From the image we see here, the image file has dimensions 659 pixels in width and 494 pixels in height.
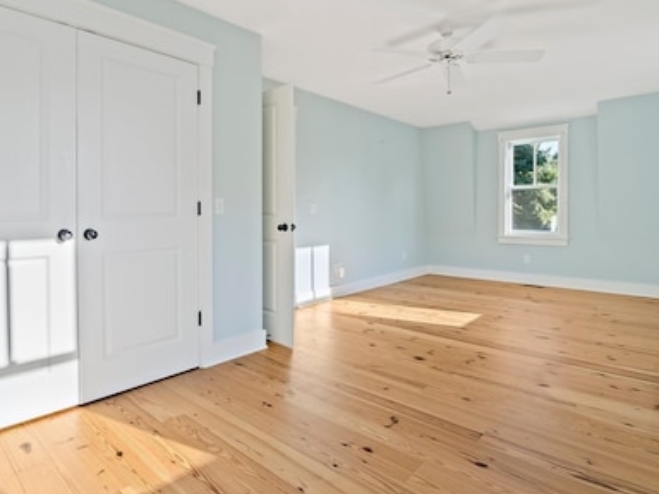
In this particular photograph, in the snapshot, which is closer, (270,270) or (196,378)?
(196,378)

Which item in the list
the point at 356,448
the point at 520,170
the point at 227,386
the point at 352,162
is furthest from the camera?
the point at 520,170

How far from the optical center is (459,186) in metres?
6.85

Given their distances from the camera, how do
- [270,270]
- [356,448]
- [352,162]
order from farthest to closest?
1. [352,162]
2. [270,270]
3. [356,448]

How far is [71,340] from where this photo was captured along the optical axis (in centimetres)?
220

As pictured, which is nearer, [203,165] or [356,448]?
[356,448]

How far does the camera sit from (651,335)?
3.99m

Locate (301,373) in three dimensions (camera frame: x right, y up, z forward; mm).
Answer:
(-214, -828, 2865)

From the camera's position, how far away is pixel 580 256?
19.9 feet

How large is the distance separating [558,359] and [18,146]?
12.2 feet

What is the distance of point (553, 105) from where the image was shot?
5476 millimetres

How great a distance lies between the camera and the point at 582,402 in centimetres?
261

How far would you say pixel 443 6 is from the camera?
9.07 feet

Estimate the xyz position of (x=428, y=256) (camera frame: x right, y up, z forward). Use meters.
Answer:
(1.60, -0.12, 7.31)

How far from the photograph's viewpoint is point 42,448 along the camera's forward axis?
6.16ft

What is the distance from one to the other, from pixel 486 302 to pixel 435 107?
2581mm

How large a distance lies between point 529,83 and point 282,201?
3094 millimetres

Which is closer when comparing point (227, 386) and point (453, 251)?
point (227, 386)

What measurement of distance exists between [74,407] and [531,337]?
350cm

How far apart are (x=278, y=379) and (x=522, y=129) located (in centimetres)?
551

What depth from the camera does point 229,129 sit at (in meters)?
2.90

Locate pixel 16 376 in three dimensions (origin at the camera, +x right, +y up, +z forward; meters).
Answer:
(-1.59, -0.65, 2.01)

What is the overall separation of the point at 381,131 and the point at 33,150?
4778 mm
